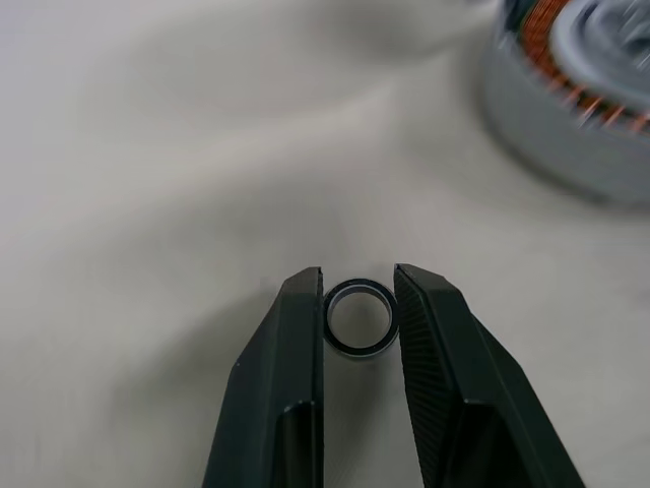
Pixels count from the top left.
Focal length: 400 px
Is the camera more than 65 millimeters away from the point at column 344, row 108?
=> Yes
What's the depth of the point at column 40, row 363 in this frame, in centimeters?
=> 10.5 centimeters
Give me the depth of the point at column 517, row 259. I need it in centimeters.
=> 10.3 centimeters
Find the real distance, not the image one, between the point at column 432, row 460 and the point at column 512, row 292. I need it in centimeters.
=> 4.9 centimeters
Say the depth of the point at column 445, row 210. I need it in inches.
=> 4.5 inches
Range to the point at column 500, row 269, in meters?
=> 0.102 meters
